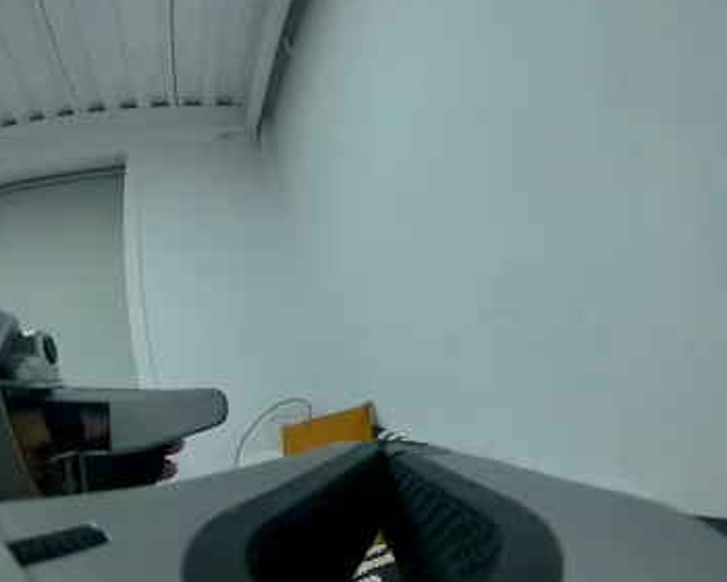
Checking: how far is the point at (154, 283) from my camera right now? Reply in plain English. Close to 1.74 meters.
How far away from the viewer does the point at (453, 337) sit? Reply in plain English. It's 0.75 meters away.
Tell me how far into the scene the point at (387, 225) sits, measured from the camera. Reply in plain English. The depth is 0.94 meters.
